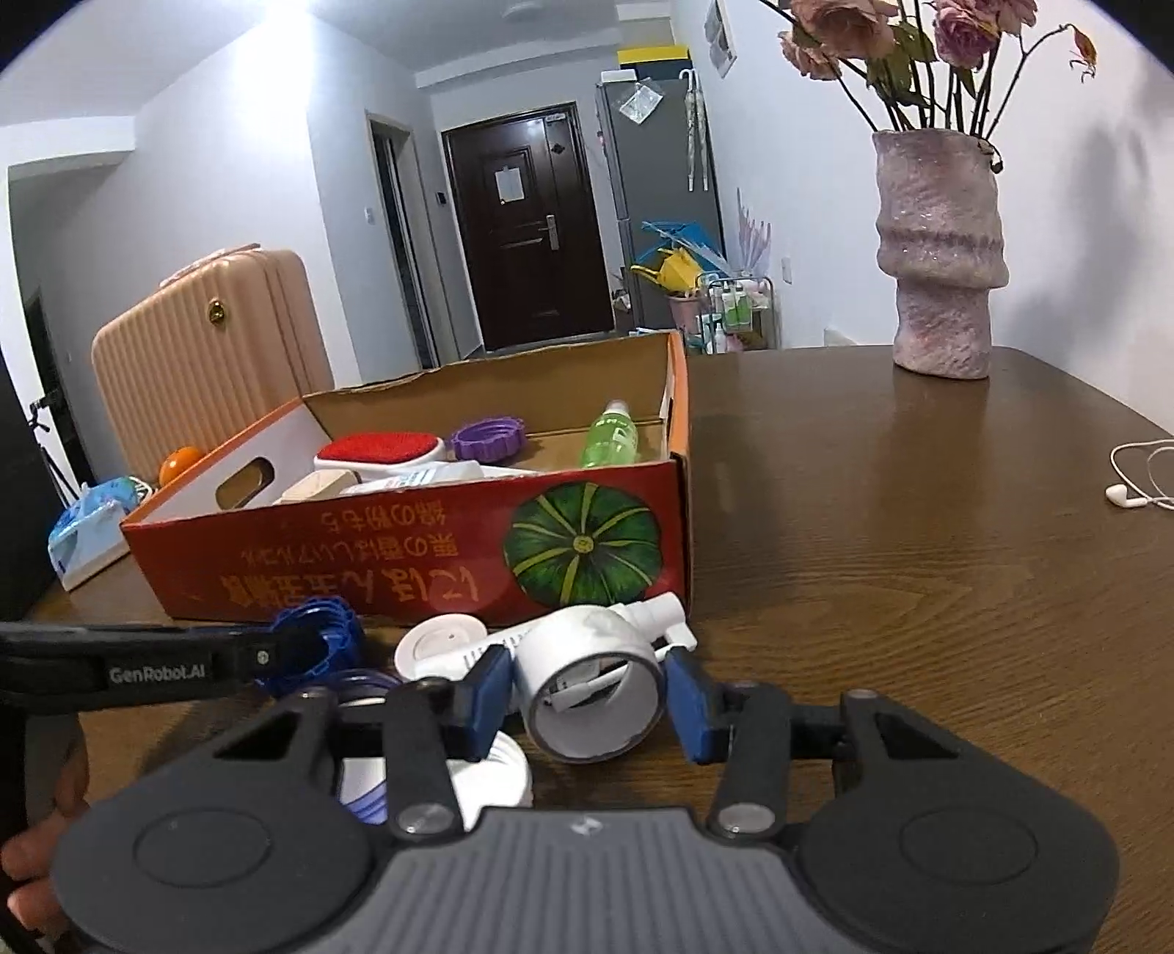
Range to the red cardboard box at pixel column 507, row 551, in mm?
204
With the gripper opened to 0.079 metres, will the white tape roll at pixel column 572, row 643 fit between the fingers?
yes
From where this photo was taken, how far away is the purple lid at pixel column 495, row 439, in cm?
37.3
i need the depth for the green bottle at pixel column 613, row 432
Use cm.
31.9
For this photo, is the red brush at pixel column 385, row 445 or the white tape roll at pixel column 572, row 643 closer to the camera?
white tape roll
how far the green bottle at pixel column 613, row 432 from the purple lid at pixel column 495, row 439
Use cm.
9.6
